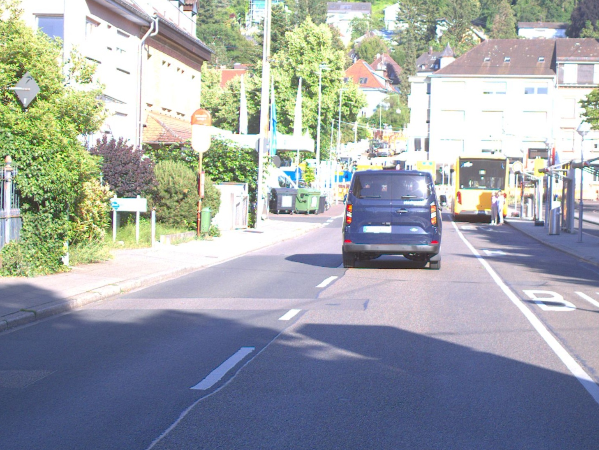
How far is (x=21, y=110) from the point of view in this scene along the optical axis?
22427mm

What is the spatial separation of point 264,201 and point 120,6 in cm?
982

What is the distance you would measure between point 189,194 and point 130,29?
11.2 m

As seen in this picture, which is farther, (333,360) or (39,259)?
(39,259)

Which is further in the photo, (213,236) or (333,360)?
(213,236)

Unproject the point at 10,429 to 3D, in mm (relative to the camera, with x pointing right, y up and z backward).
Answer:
(-1914, -1341, -9353)

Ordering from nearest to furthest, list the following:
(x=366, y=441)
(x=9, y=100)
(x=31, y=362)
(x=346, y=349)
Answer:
(x=366, y=441), (x=31, y=362), (x=346, y=349), (x=9, y=100)

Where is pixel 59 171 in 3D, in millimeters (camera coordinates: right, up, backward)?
(-3804, 843, -22392)

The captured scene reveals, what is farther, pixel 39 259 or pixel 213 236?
pixel 213 236

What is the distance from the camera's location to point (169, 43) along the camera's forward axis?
54917mm

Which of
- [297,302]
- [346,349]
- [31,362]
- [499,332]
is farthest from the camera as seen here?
[297,302]

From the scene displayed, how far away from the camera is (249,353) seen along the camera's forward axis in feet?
44.6

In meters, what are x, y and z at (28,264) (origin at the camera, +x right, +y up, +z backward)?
(-4.14, -0.60, -21.53)

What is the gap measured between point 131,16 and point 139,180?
46.0 ft

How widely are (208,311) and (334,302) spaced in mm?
2245

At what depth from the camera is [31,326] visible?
16206 millimetres

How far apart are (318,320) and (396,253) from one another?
10147 millimetres

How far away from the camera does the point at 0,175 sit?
22.3 m

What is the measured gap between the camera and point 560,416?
32.8 ft

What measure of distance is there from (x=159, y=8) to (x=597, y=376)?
4114 centimetres

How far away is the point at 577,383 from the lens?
11.6m

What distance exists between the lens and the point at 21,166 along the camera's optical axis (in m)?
21.8

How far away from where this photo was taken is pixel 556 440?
29.4ft
